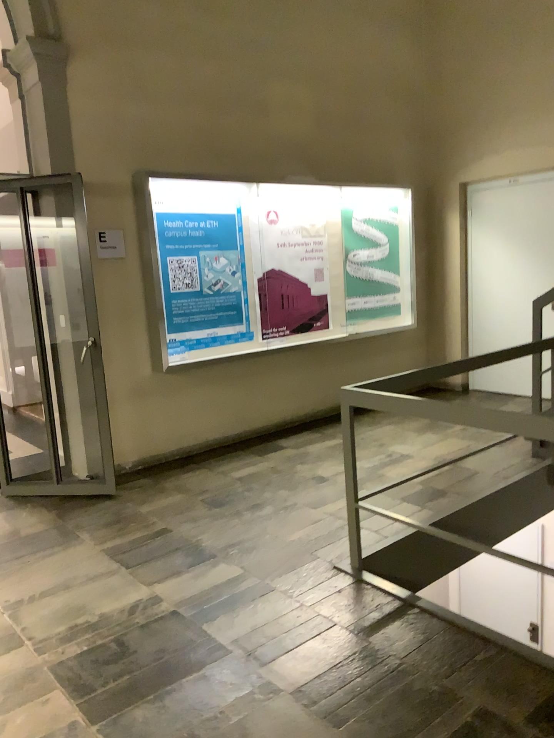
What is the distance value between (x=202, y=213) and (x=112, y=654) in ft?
11.2

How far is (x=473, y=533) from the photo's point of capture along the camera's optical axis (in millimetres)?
3699

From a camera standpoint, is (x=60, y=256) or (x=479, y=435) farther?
(x=479, y=435)

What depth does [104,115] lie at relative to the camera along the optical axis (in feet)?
14.3

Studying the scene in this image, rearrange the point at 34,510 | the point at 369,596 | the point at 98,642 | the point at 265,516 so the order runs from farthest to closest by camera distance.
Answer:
the point at 34,510
the point at 265,516
the point at 369,596
the point at 98,642

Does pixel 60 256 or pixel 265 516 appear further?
pixel 60 256

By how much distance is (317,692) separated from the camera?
6.97 ft

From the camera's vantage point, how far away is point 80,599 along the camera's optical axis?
2807mm

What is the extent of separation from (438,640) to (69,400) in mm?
3093

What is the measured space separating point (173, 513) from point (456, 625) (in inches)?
75.1

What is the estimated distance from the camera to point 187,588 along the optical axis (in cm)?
286

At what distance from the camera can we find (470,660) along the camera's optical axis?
87.9 inches

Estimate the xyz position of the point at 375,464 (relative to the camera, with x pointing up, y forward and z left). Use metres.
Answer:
(-0.73, 4.36, -0.70)

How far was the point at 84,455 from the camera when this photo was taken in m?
4.53

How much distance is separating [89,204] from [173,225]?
636 millimetres

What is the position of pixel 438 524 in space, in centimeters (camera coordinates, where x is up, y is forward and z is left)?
(-98, 366, -97)

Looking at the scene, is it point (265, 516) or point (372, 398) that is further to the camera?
point (265, 516)

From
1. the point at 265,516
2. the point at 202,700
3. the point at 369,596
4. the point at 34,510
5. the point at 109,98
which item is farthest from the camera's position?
the point at 109,98

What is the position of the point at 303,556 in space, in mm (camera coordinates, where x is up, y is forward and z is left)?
(-995, 3121, -138)

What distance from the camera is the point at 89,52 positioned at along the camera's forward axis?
13.9 feet

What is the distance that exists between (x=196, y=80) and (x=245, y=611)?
3.92 meters

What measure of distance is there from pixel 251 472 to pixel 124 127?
8.81 feet

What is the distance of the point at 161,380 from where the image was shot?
4789 mm
